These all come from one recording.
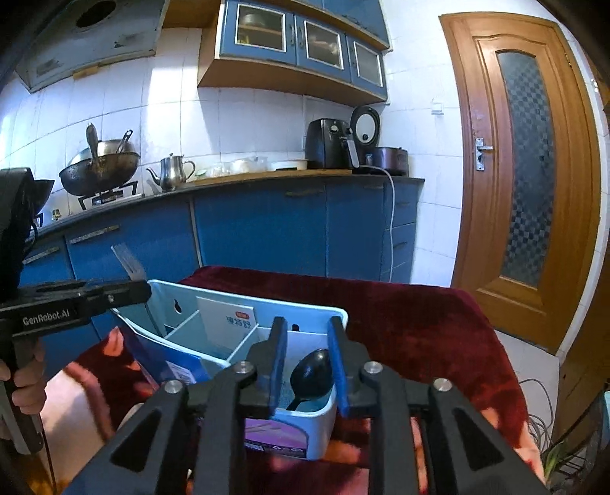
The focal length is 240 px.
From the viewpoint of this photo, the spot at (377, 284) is 41 centimetres away.
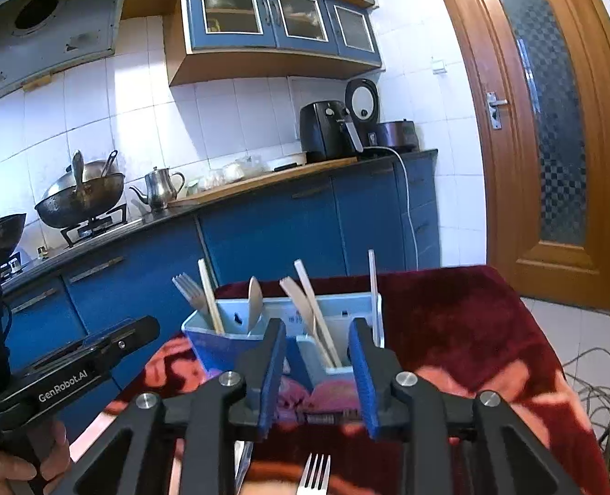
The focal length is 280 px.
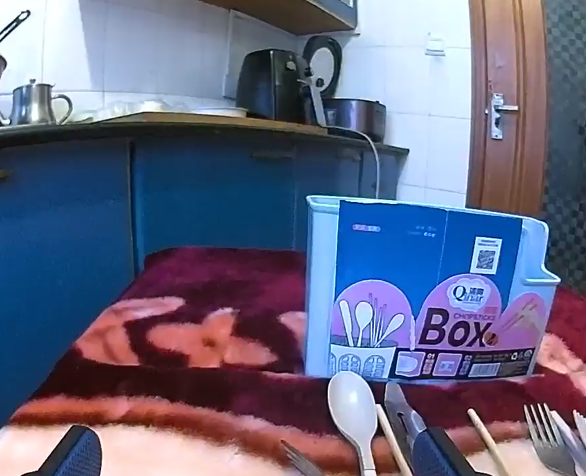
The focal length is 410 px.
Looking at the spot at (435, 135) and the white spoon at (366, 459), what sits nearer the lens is the white spoon at (366, 459).
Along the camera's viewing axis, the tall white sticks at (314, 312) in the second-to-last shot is 26 centimetres out.
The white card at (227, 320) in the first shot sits 18 centimetres from the camera.
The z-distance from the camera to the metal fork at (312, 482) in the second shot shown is 17 centimetres.
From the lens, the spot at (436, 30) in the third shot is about 144 centimetres away.
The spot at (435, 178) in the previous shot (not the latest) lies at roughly 139 centimetres from the camera.
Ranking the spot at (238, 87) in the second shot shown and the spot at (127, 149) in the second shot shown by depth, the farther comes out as the spot at (238, 87) in the second shot shown.
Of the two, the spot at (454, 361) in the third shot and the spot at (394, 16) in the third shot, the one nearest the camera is the spot at (454, 361) in the third shot.
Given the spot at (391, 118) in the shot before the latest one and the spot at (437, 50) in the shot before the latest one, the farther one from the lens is the spot at (391, 118) in the shot before the latest one.
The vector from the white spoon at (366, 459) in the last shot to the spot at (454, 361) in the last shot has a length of 12 centimetres.
